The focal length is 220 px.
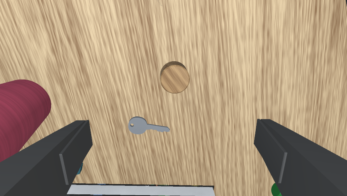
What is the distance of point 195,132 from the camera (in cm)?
25.4

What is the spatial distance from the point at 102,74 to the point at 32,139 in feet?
0.36

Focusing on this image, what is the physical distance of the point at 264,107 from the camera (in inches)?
9.79

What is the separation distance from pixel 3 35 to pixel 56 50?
0.158 feet

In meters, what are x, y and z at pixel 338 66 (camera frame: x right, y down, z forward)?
(0.176, -0.033, 0.237)

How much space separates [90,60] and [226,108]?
0.495 ft

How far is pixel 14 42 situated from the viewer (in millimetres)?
210

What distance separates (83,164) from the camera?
0.855 feet

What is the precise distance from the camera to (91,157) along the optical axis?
10.15 inches

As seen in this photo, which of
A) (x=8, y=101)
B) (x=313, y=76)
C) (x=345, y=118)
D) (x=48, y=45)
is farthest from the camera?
(x=345, y=118)

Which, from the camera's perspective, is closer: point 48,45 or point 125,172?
point 48,45

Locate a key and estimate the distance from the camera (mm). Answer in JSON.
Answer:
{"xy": [143, 126], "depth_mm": 245}

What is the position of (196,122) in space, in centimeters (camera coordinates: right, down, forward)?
(2.6, 2.7, 25.0)

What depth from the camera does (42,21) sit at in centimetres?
20.5

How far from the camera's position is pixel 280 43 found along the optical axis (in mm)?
225

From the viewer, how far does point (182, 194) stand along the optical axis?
26.6 centimetres

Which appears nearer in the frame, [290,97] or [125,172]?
[290,97]

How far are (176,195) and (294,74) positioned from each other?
7.48 inches

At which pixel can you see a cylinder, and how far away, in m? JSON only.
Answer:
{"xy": [174, 77], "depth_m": 0.209}
